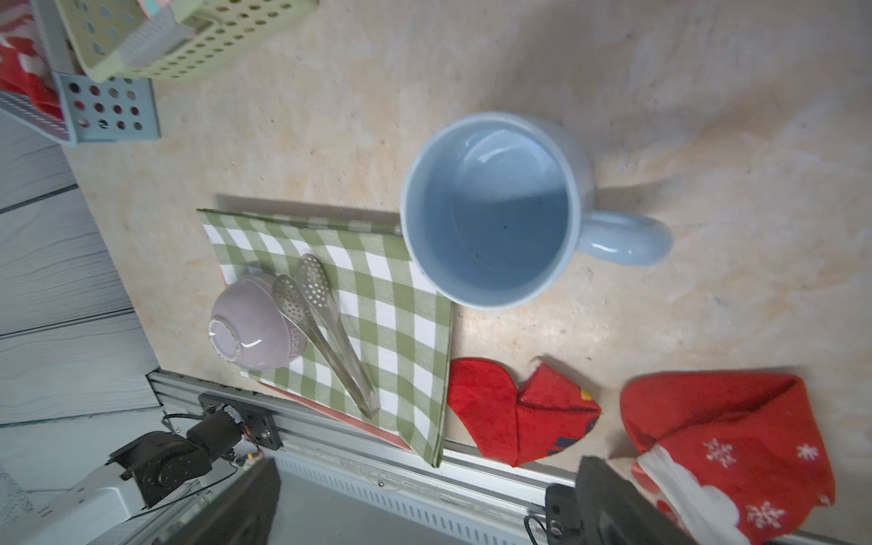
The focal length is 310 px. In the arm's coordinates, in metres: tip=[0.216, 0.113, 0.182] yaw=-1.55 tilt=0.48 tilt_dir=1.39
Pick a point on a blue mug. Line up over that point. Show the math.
Blue mug: at (497, 214)
Where the gripper would land: (531, 285)
Gap right in the image ~ -0.028 m
Gap up in the image ~ 0.050 m
Image right, in the arm's axes = (cos(yaw), sin(yaw)) = (cos(-1.55), sin(-1.55)) = (0.021, -1.000)
Image up, in the arm's axes = (-sin(yaw), cos(yaw)) = (1.000, 0.021)
Move = gap right * image right + gap up * image up = -0.028 * (0.021, -1.000) + 0.050 * (1.000, 0.021) = (0.049, 0.029) m
Goal = tip + move = (0.216, 0.113) + (0.049, 0.029) = (0.265, 0.142) m
Length of the move = sqrt(0.049**2 + 0.029**2) = 0.057 m
Lined up already (within 0.02 m)? 0.057 >= 0.02, so no
